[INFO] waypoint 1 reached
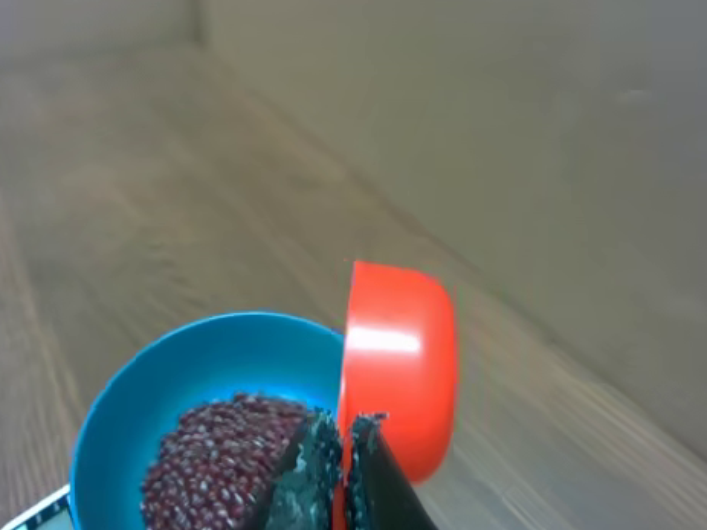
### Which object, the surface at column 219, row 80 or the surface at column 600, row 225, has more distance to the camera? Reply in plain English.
The more distant is the surface at column 219, row 80.

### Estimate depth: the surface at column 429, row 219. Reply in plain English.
Depth: 21.6in.

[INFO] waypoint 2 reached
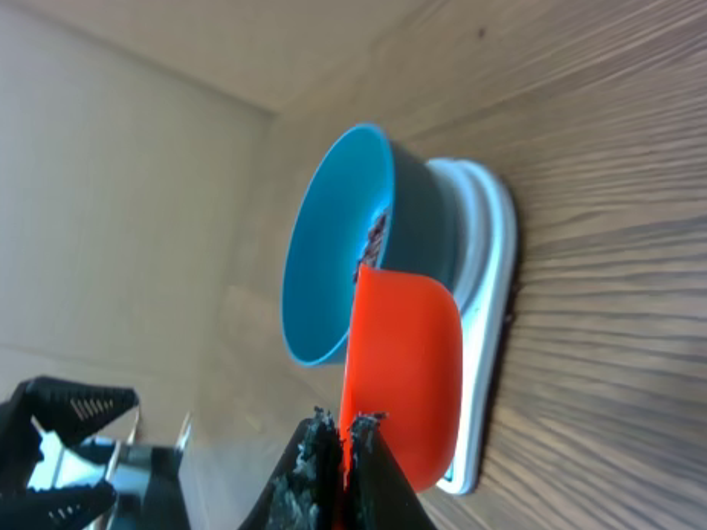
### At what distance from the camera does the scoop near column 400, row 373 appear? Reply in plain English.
Roughly 4.7in from the viewpoint.

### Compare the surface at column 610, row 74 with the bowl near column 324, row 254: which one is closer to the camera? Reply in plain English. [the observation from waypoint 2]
The surface at column 610, row 74, it seems.

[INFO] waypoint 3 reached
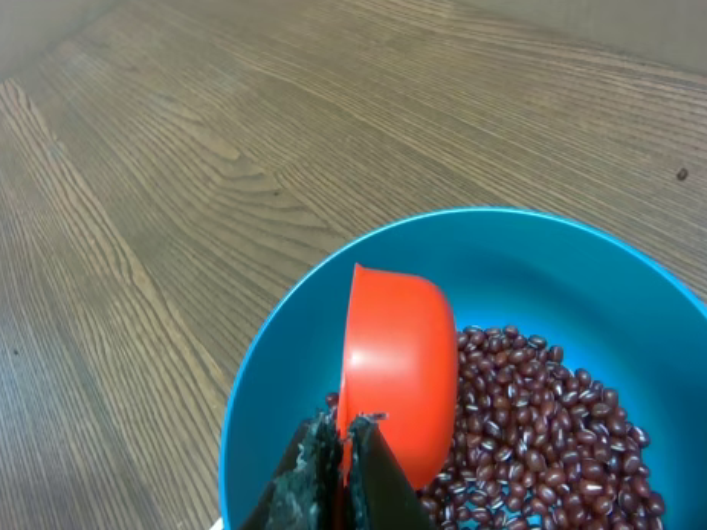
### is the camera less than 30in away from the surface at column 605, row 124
Yes.

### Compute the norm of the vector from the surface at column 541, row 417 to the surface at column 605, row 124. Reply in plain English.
roughly 9.4in

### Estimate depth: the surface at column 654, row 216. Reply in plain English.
About 11.5in.

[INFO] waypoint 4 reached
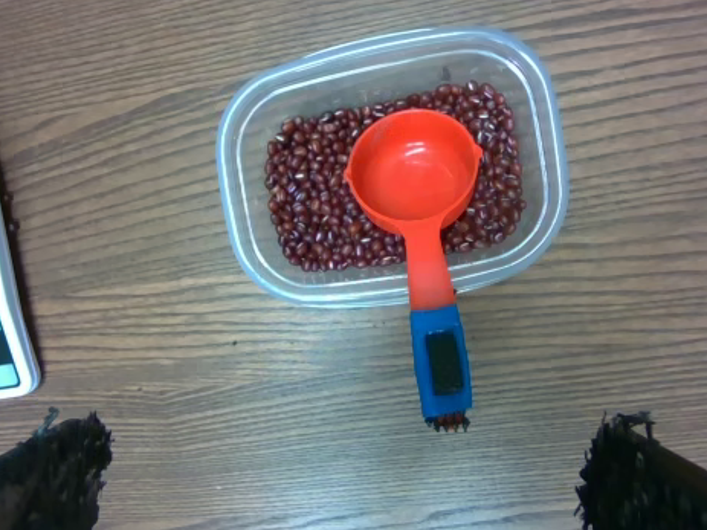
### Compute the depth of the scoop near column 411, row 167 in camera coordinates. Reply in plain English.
The depth is 10.5in.

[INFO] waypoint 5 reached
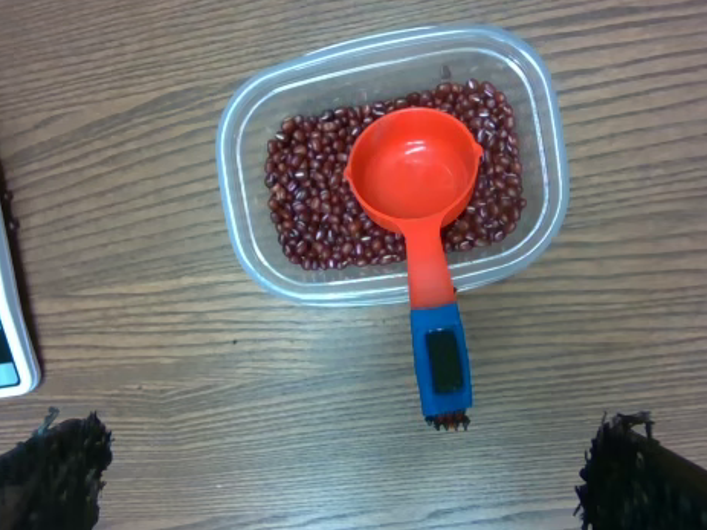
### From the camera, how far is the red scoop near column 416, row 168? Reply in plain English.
It's 10.5in away.

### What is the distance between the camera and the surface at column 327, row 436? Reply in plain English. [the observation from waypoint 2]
3.3in, roughly.

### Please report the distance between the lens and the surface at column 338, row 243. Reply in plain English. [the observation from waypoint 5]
It's 10.7in away.

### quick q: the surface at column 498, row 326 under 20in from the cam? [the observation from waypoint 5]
Yes.

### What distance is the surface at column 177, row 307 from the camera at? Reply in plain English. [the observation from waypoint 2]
That's 42.3in.

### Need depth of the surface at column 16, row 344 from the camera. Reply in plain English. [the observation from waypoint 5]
The surface at column 16, row 344 sits about 12.8in away.

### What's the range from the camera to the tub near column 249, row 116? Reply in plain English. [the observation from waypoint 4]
Estimated at 9.4in.

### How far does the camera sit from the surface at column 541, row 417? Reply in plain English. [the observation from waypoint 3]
It's 7.6in away.

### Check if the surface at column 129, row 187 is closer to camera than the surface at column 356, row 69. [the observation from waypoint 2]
No.

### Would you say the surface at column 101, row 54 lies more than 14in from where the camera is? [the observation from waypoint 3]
Yes.

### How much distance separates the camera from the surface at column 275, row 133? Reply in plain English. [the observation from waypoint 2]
Roughly 40.6in.

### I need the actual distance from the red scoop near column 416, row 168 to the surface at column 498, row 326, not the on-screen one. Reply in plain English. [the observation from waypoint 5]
Roughly 4.2in in a straight line.

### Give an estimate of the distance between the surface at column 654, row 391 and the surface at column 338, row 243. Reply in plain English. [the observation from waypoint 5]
It's about 8.0in.

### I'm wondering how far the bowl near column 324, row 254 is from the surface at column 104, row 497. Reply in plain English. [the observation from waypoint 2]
Best guess: 9.1in.

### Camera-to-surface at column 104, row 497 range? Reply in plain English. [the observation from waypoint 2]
Approximately 12.3in.

